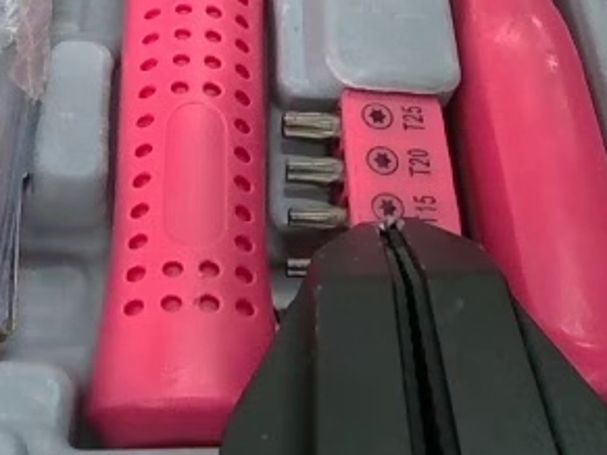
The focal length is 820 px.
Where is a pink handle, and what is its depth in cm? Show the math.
Position in the image: (539, 180)
Opposite edges: (462, 180), (601, 141)
Apparent size = sqrt((601 - 462)^2 + (180 - 141)^2) = 144 px
True size: about 2.1 cm
Depth = focal length * true size / apparent size = 820 * 2.1 / 144 = 12.0 cm
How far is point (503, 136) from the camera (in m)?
0.120
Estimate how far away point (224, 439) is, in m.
0.062
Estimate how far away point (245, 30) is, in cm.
12.2
